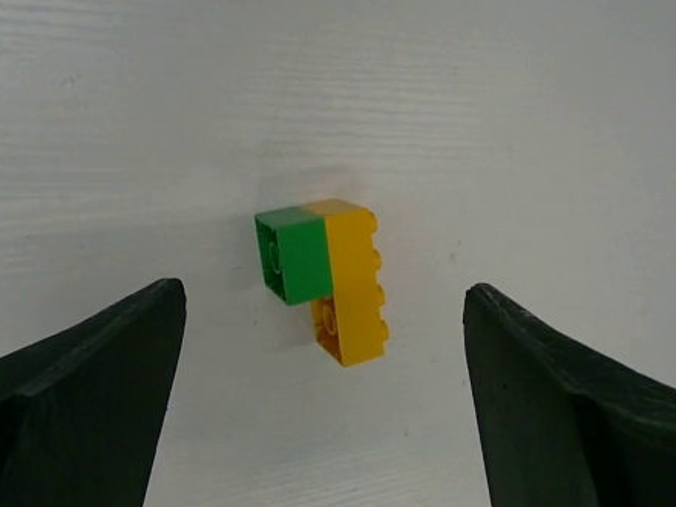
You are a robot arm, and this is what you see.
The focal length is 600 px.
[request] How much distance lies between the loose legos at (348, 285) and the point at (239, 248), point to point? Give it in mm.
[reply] 48 mm
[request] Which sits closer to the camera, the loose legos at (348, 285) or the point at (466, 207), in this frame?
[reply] the loose legos at (348, 285)
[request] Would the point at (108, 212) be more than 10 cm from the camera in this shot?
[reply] yep
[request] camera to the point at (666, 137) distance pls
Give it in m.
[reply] 0.332 m
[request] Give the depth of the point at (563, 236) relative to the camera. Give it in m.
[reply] 0.317 m
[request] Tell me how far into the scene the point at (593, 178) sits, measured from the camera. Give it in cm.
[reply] 31.7 cm
